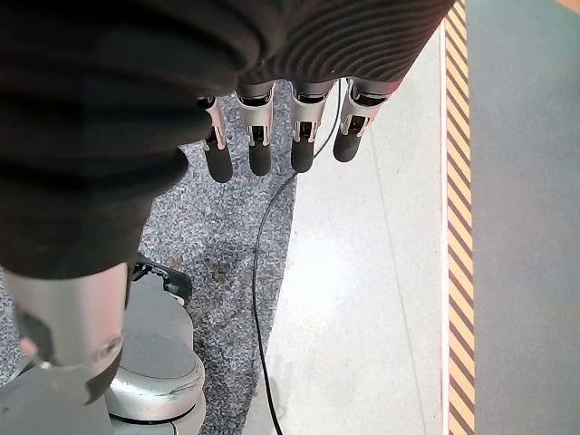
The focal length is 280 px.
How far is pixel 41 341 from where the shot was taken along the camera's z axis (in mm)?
66

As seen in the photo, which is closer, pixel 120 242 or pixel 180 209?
pixel 120 242

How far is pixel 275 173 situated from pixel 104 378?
559 mm

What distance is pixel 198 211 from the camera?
55.5 centimetres

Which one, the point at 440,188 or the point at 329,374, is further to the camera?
the point at 440,188

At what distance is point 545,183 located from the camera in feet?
3.02

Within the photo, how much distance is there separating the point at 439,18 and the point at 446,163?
0.88m

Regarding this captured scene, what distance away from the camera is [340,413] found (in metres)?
0.61

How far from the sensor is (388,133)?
0.75 meters

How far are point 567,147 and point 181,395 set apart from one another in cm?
139.7

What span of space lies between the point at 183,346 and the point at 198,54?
0.24 meters

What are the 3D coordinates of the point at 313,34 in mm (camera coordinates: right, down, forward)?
(9, -51, 75)

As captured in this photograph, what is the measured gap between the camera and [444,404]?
0.69 meters

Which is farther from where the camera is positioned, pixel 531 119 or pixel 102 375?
pixel 531 119

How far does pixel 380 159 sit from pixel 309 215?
0.26 m

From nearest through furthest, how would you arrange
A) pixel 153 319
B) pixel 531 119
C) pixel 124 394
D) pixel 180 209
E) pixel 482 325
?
pixel 124 394
pixel 153 319
pixel 180 209
pixel 482 325
pixel 531 119

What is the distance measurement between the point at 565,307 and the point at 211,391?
40.88 inches

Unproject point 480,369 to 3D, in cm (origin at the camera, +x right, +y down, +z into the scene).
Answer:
(51.9, 35.0, 73.3)

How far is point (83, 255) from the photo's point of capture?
0.06 m

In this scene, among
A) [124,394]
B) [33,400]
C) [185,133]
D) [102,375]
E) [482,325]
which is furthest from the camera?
[482,325]

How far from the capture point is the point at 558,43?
107.6 cm

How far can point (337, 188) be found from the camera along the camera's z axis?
67.5cm

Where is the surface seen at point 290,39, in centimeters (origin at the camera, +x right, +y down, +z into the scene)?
(0.3, -5.0, 7.4)
